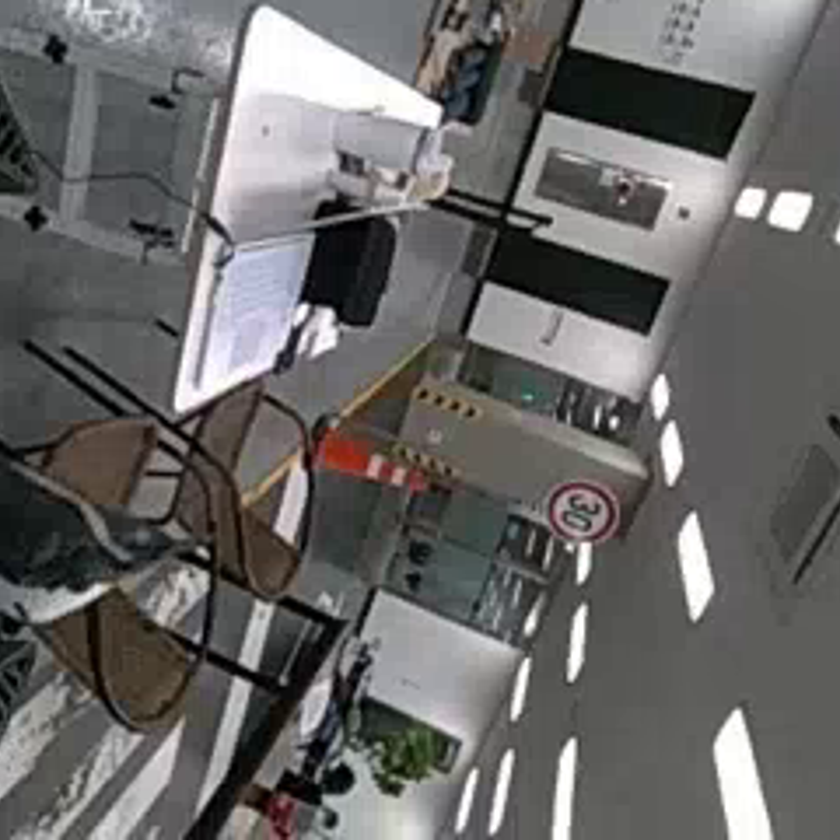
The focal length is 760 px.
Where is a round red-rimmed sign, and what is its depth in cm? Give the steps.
Pixel: (582, 516)
Endpoints: (547, 512), (617, 512)
Span in pixels = 617 - 547 = 70 px
Actual span: about 42.6 cm
Distance = focal length * actual span / span in pixels = 760 * 42.6 / 70 = 462.5 cm
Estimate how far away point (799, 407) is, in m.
4.48
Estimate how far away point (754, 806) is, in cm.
325.3
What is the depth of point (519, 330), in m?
9.42
